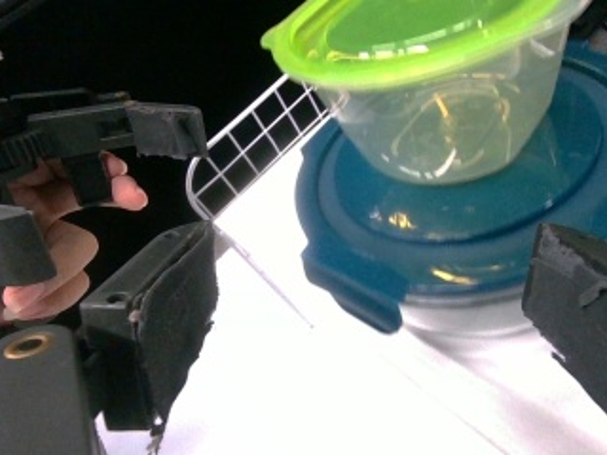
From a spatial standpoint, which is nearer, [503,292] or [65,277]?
[503,292]

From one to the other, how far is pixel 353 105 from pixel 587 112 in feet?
0.307

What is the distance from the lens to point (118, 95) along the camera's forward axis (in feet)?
0.727

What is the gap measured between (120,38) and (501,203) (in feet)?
3.203

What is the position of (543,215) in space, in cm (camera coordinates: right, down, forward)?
(8.0, -0.4, 13.2)

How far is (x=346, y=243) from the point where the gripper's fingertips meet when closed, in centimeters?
5.0

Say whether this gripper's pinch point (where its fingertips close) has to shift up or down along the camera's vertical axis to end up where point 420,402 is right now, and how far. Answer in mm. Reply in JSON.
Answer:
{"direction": "down", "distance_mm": 146}

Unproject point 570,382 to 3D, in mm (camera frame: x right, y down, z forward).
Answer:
(209, 121, 308)

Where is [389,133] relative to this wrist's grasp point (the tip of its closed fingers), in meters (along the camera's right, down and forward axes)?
(0.014, -0.039, 0.028)

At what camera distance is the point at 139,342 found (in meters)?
0.066

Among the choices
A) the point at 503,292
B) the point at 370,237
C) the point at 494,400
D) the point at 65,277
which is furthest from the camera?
the point at 494,400

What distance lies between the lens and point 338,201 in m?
0.178

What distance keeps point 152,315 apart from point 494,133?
4.69 inches

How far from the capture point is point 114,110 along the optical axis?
0.202 m

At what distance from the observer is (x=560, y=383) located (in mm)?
311

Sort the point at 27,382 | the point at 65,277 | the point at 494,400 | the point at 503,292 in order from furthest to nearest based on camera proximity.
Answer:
1. the point at 494,400
2. the point at 65,277
3. the point at 503,292
4. the point at 27,382

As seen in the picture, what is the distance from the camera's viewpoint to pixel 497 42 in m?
0.098

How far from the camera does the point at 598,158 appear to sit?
137mm

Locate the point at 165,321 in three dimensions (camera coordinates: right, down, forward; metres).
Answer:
(-0.024, 0.016, 0.073)

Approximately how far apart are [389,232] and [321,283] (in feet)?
0.112

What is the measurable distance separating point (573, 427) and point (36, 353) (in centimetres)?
35.3

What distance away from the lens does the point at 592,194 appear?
5.11 inches

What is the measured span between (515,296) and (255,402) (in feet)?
1.229

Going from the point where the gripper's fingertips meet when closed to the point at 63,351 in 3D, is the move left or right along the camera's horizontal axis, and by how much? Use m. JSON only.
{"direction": "left", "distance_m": 0.051}

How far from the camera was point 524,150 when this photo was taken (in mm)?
148

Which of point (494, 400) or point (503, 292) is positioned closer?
point (503, 292)
